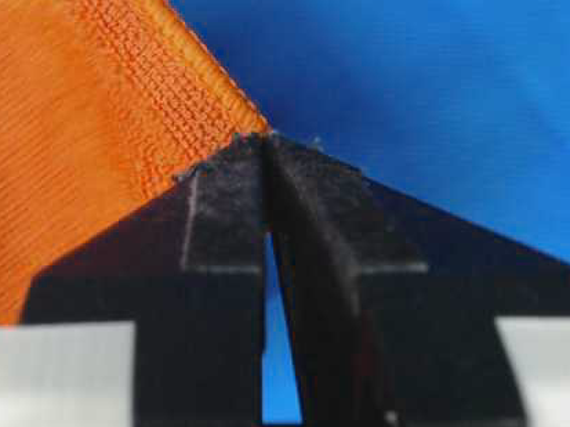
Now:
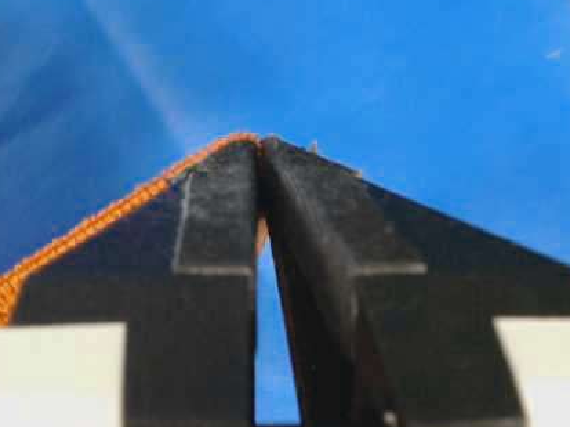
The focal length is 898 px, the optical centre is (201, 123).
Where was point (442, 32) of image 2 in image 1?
out of view
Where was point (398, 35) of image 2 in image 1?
out of view
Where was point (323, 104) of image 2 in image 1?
out of view
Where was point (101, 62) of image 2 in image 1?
out of view
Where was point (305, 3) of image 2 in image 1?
out of view
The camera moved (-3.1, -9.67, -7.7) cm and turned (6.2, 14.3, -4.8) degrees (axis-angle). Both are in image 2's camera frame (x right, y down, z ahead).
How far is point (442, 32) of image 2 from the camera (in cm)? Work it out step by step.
Match in image 1: out of view, so can't triangulate
Depth by eye ≈ 34.1 cm
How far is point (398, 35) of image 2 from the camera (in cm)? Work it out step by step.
Match in image 1: out of view, so can't triangulate
Depth by eye ≈ 33.8 cm
